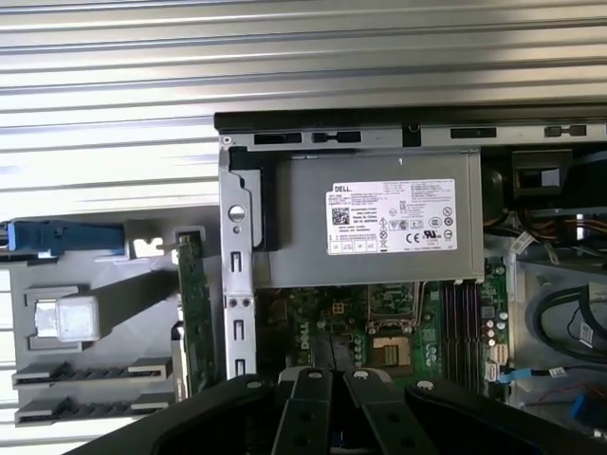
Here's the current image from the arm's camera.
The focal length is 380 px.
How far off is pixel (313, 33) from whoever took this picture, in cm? 37.6
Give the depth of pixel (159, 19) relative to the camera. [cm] 37.5
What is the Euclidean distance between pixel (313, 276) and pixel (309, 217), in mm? 35
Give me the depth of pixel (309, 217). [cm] 22.3
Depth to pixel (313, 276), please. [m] 0.224
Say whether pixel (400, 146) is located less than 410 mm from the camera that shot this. Yes
